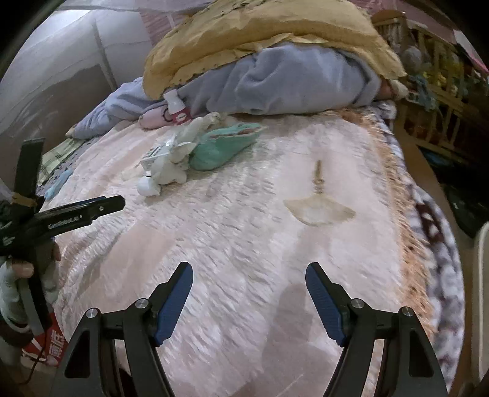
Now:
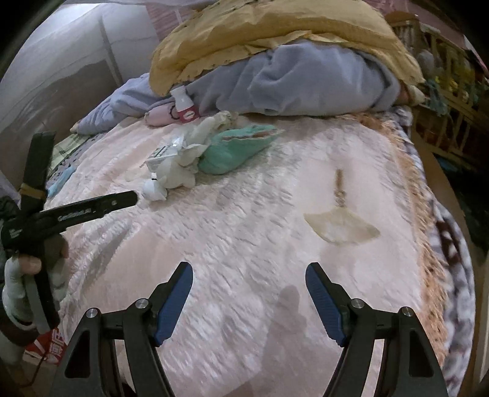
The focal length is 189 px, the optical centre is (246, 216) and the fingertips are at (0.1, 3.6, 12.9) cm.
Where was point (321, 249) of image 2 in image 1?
[300, 231]
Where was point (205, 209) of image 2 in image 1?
[195, 201]
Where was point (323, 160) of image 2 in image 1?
[304, 153]
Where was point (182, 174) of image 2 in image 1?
[174, 171]
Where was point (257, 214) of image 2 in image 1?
[241, 203]
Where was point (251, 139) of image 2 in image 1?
[237, 136]
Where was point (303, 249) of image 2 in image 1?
[282, 231]
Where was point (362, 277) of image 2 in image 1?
[338, 253]
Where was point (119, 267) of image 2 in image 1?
[117, 259]
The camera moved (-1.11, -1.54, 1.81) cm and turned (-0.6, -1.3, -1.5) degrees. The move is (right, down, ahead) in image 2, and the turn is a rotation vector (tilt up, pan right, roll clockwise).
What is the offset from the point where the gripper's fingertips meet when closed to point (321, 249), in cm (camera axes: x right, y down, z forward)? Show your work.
In image 1: (300, 231)
Lens distortion: too large to triangulate
Estimated depth: about 14.9 cm
Right of the camera: about 6.4 cm
Down from the camera: about 2.8 cm
Offset = (right, down, depth) - fingertips = (6.4, 2.8, 14.9) - (0.1, 3.6, 12.9) = (6.3, -0.8, 2.0) cm
Would closing now pinch that exact spot? no
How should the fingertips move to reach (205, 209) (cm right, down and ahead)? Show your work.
In image 1: (195, 201)
Lens distortion: small
Without the rotation = (195, 201) rotated by (0.6, 1.3, 1.5) degrees = (200, 198)
Shift in y = 198 - 209 = -11 px
Pixels from centre = 198 - 216 = -18 px
Depth = (focal length * move down - pixels from centre * move ahead) / shift = (189 * (-1.54) - (-18) * 1.81) / (-11) = (-291.06 - (-32.58)) / (-11) = -258.48 / (-11) = 23.5 cm
Right of the camera = (x - centre x) * depth / focal length = (205 - 246) * 23.5 / 189 = -5.1 cm
Down from the camera = (y - centre y) * depth / focal length = (209 - 216) * 23.5 / 189 = -0.9 cm
Offset = (right, down, depth) - fingertips = (-5.1, -0.9, 23.5) - (0.1, 3.6, 12.9) = (-5.2, -4.5, 10.6) cm
Would closing now pinch that exact spot? no
